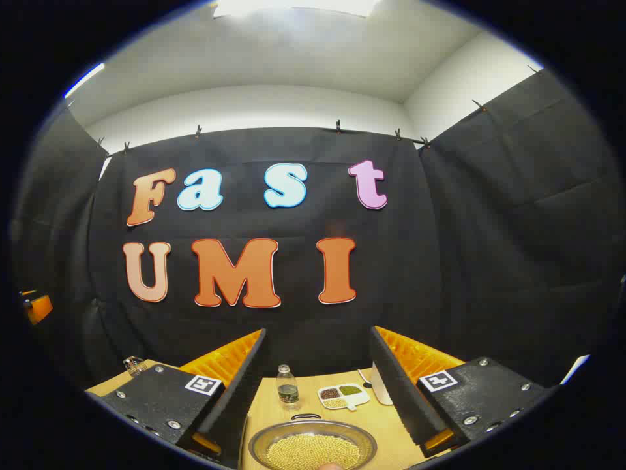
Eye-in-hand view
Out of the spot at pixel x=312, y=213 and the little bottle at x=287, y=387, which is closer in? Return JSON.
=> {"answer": "little bottle at x=287, y=387"}
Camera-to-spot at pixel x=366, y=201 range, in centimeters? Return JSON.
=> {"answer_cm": 93.3}
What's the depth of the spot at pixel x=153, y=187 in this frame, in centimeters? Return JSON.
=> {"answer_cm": 80.7}
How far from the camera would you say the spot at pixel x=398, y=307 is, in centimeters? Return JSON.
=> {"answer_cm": 85.0}
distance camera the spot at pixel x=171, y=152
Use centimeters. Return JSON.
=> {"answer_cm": 87.7}
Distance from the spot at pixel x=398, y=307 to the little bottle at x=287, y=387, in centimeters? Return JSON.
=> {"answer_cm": 64.4}
